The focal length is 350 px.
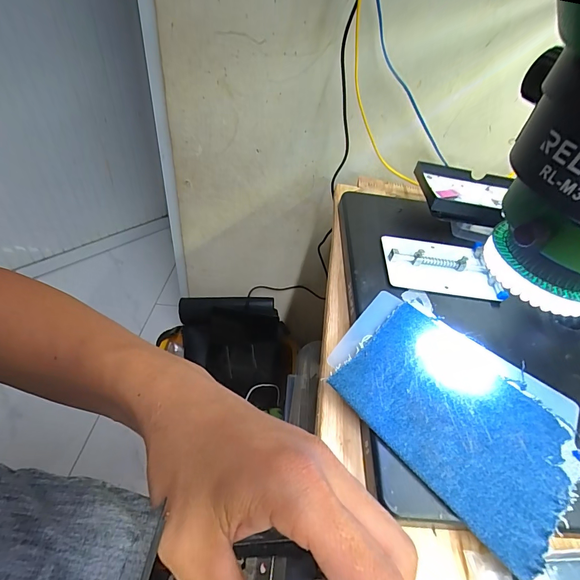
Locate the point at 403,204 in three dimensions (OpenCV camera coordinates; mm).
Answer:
(149, -113, 461)

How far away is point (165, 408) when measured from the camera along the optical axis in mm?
168

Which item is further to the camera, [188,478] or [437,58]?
[437,58]

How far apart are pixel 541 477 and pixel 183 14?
0.595 m

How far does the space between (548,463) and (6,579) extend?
42.0cm

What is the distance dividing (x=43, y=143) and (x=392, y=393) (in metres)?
1.240

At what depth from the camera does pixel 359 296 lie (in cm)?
34.3

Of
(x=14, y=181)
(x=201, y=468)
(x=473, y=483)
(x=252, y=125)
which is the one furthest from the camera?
(x=14, y=181)

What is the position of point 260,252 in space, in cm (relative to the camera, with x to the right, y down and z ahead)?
(-6.4, -8.1, 75.5)

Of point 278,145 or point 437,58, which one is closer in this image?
point 437,58

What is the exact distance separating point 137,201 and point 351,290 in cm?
119.2

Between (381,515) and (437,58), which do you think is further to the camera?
(437,58)

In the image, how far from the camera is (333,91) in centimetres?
46.8

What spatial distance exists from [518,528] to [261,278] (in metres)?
0.646

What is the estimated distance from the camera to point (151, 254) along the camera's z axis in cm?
144.4

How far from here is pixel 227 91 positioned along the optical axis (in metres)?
0.530

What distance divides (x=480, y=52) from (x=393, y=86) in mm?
104

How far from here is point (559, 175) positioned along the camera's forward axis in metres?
0.150

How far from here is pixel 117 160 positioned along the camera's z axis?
3.954ft

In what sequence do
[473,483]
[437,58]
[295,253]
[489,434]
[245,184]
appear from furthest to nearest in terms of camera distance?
[295,253] → [245,184] → [437,58] → [489,434] → [473,483]

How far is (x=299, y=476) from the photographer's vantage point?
0.131 metres

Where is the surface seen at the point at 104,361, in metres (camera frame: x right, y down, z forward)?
(-0.103, 0.040, 0.195)

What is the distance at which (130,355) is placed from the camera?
0.645 ft
